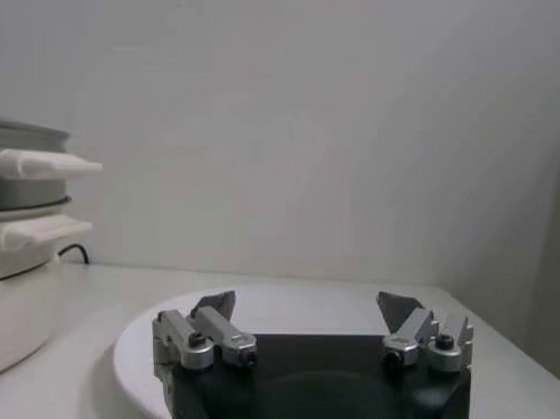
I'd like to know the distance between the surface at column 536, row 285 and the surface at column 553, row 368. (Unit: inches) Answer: 6.9 inches.
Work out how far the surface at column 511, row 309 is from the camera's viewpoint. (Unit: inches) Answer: 27.1 inches.
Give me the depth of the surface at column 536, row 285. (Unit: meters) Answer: 0.679 meters.
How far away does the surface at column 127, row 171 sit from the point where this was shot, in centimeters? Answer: 67.2 centimeters.
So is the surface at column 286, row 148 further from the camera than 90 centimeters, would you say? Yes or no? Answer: No.
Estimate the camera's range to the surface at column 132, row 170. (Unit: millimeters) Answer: 671 millimeters.
